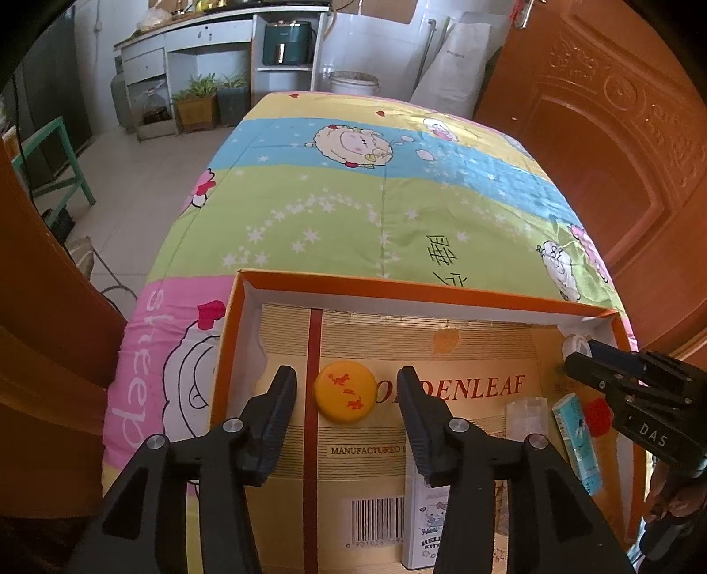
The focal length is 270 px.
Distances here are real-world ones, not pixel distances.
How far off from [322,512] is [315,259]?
14.4 cm

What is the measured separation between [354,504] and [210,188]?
24.9 cm

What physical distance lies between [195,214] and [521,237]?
291 mm

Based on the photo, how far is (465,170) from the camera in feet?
0.884

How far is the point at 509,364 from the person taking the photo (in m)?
0.149

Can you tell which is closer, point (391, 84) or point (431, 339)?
point (431, 339)

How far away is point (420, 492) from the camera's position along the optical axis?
3.83 inches

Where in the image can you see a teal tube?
[577,437]

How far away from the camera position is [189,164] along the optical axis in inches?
40.70

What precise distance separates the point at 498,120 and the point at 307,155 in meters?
0.754

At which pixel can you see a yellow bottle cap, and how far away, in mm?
[346,390], 118 mm

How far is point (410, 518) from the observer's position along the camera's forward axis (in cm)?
9.1

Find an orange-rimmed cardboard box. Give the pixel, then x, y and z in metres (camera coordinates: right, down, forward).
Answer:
[398, 289], at (0.024, -0.006, 0.132)

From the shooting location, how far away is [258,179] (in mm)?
211

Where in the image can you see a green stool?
[70,152]

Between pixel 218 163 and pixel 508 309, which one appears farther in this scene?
pixel 218 163

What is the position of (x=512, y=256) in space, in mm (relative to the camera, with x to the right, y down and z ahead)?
(142, -40, 204)

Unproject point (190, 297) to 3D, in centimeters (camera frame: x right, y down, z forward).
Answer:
(-9.6, -0.3, 14.5)

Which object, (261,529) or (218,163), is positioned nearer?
(261,529)

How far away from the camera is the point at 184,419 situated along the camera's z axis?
11.0 cm

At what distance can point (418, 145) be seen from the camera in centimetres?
28.2
